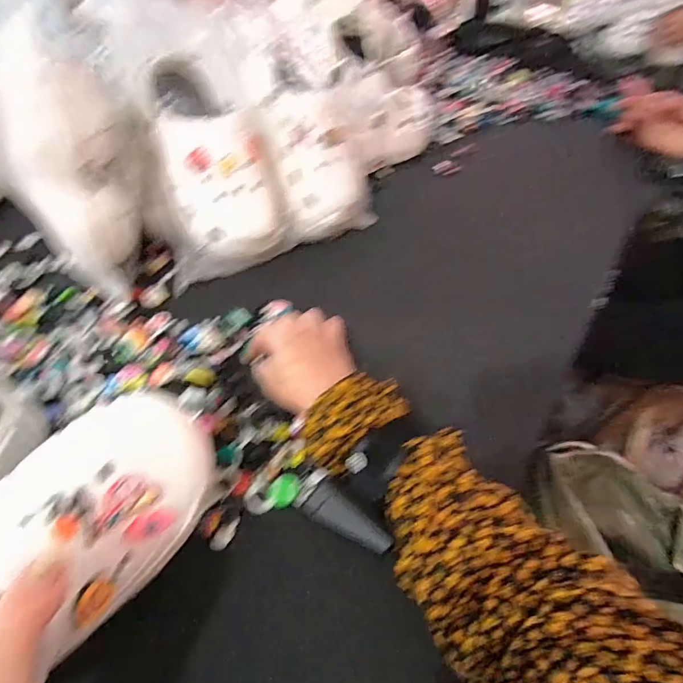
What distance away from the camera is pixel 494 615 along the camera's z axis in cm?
25.3

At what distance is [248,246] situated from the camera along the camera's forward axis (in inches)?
21.03

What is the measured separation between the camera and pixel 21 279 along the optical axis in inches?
20.81

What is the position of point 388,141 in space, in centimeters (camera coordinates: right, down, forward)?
(7.3, -31.5, 72.4)

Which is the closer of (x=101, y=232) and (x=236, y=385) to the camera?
(x=236, y=385)

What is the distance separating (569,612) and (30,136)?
0.568 meters

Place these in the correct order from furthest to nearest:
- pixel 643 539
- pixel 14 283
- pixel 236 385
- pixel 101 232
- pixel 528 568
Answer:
pixel 643 539 → pixel 14 283 → pixel 101 232 → pixel 236 385 → pixel 528 568

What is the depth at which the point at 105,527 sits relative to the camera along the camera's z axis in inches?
8.99

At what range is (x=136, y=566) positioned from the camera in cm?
24.7

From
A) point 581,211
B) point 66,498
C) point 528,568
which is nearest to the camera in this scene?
point 66,498

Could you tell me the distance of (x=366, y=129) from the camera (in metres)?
0.698

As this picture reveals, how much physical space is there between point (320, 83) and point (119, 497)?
547 mm

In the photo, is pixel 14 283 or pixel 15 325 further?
pixel 14 283

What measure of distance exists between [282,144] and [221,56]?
0.120 m

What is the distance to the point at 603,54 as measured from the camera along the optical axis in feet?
5.498

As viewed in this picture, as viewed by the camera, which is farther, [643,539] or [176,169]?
[643,539]

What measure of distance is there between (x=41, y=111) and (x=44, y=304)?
0.688 feet

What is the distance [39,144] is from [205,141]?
0.526 feet

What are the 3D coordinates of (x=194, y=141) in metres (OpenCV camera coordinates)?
(-0.166, -0.219, 0.491)

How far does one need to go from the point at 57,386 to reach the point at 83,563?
26.0cm

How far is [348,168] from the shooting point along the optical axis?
0.585 m

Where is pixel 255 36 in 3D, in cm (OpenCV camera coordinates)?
(-10.7, -36.3, 54.8)

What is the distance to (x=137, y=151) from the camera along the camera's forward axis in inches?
19.47
